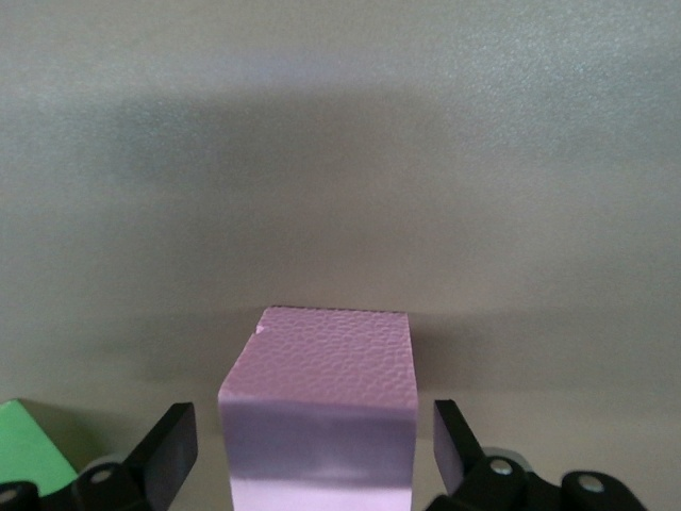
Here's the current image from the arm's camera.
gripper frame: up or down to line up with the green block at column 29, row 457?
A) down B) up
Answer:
A
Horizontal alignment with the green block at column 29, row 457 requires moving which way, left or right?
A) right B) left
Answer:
B
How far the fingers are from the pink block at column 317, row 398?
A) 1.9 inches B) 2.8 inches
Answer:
A
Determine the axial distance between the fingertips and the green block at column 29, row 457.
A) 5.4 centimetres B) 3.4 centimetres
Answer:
B
